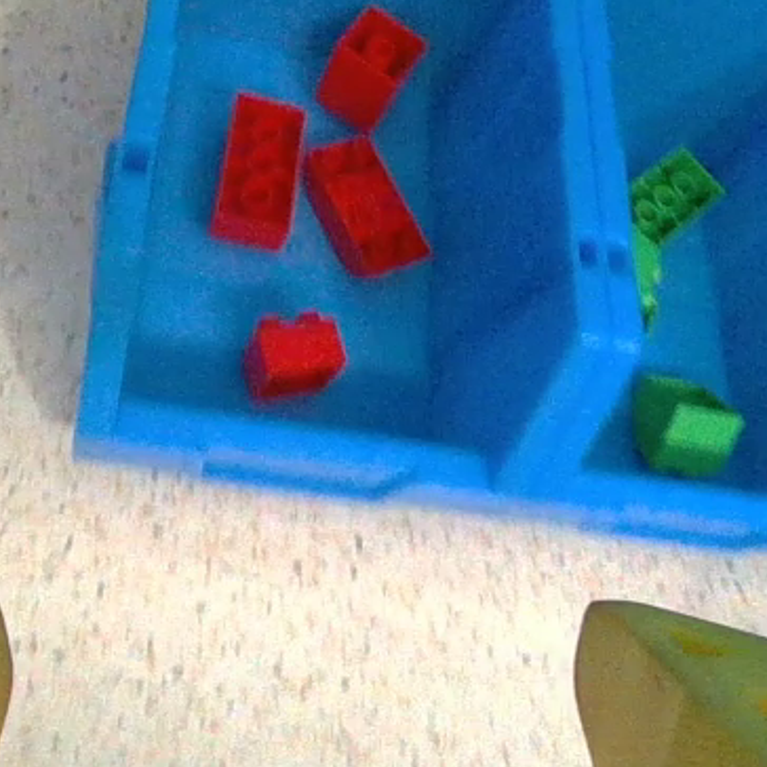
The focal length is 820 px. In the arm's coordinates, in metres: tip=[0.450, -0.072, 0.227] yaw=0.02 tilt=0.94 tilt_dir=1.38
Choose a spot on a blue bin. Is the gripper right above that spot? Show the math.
Blue bin: pixel (603, 34)
Going straight down, the gripper lands at: (124, 697)
Error right in the image ≈ 0.144 m
Error up in the image ≈ 0.222 m
Image right, in the arm's axes = (cos(yaw), sin(yaw)) = (cos(0.02), sin(0.02)) = (1.000, 0.020)
Image up, in the arm's axes = (-sin(yaw), cos(yaw)) = (-0.020, 1.000)
Move = error right × image right + error up × image up = 0.144 × (1.000, 0.020) + 0.222 × (-0.020, 1.000) = (0.140, 0.225) m
Goal = tip + move = (0.450, -0.072) + (0.140, 0.225) = (0.590, 0.153) m
Distance to move = √(0.140² + 0.225²) = 0.265 m
Lined up (within 0.02 m)? 0.265 ≥ 0.02, so no
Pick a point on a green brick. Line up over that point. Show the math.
Green brick: pixel (687, 430)
Going straight down, the gripper lands at: (124, 697)
Error right in the image ≈ 0.221 m
Error up in the image ≈ 0.105 m
Image right, in the arm's axes = (cos(yaw), sin(yaw)) = (cos(0.02), sin(0.02)) = (1.000, 0.020)
Image up, in the arm's axes = (-sin(yaw), cos(yaw)) = (-0.020, 1.000)
Move = error right × image right + error up × image up = 0.221 × (1.000, 0.020) + 0.105 × (-0.020, 1.000) = (0.219, 0.109) m
Goal = tip + move = (0.450, -0.072) + (0.219, 0.109) = (0.669, 0.037) m
Distance to move = √(0.219² + 0.109²) = 0.245 m
Already lined up (within 0.02 m)? 0.245 ≥ 0.02, so no
